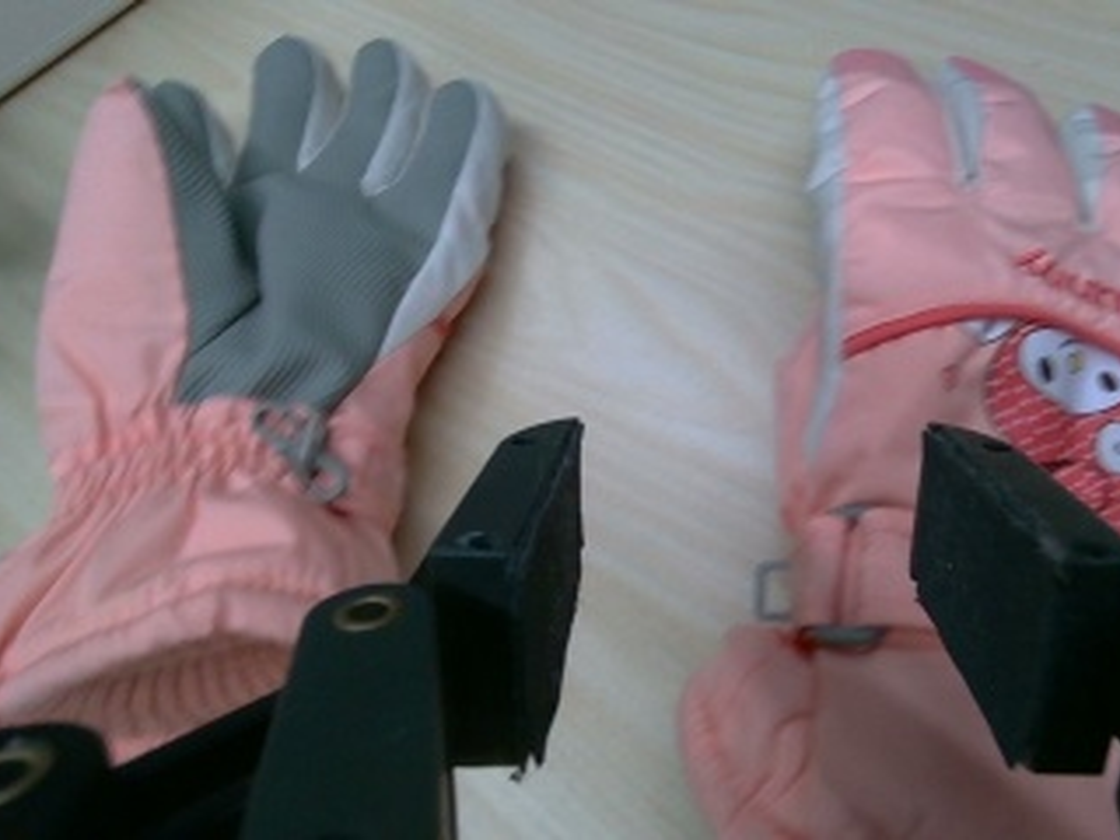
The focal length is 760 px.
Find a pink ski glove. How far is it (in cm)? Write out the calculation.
Pixel: (260, 285)
Edges: (41, 345), (399, 454)
Size in the image = √((399 − 41)² + (454 − 345)²) = 374 px
True size ≈ 9.1 cm
Distance = focal length × true size ÷ size in the image = 760 × 9.1 ÷ 374 = 18.5 cm
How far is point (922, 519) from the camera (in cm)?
9.5
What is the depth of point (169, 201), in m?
0.19
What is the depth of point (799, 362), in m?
0.17
